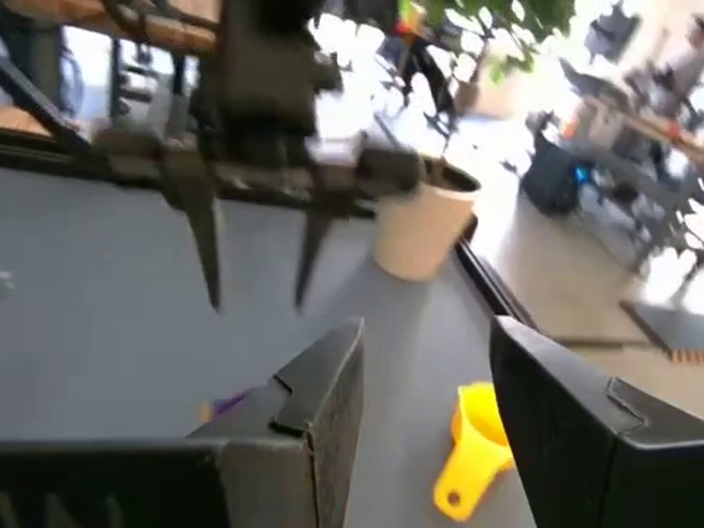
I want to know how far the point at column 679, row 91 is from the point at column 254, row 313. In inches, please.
168.6
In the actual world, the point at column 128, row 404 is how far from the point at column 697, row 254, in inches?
161.5
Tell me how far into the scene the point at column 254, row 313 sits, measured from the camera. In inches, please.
20.1
